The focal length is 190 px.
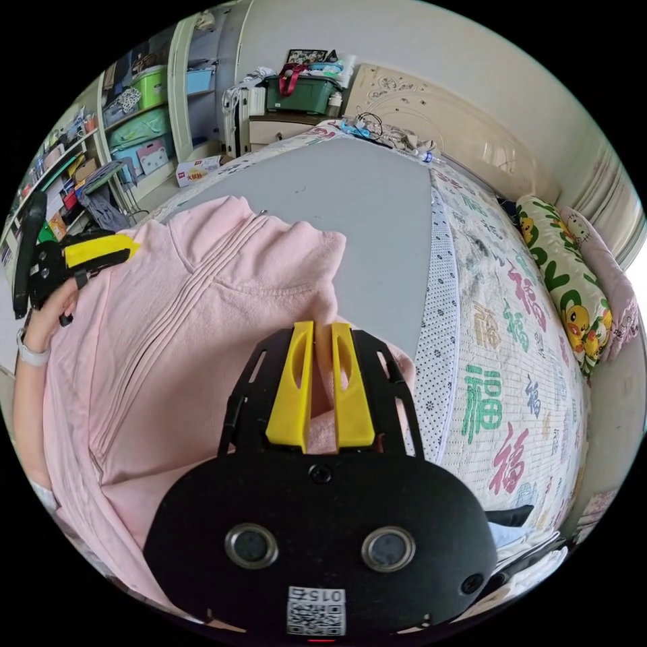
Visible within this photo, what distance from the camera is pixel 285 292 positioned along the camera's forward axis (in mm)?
211

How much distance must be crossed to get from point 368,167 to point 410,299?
561mm

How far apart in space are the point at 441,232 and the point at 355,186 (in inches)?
9.86

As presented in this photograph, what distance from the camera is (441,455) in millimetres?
179

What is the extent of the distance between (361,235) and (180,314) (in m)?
0.305

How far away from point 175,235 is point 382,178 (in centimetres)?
59.0

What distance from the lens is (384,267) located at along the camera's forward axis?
281mm

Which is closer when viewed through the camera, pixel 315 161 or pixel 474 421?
pixel 474 421

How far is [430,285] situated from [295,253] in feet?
0.754

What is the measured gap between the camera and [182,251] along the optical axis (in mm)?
214

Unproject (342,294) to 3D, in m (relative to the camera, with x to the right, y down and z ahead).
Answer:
(0.026, -0.044, 0.245)

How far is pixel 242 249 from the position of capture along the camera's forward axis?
0.229 metres

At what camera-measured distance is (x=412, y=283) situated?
280mm

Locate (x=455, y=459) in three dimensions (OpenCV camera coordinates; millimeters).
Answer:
(180, 180, 179)

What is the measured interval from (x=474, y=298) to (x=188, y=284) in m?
0.488

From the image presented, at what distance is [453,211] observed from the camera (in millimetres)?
488

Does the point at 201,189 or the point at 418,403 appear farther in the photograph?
the point at 201,189

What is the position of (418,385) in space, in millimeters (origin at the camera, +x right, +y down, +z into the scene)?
(120, 73, 211)

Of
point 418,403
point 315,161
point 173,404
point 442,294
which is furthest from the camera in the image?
point 315,161

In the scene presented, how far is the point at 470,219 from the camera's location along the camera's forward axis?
0.507 meters

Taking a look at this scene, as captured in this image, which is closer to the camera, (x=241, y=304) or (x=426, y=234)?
(x=241, y=304)

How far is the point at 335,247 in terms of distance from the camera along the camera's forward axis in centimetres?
25.4

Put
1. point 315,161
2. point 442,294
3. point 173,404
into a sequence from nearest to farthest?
point 173,404
point 442,294
point 315,161
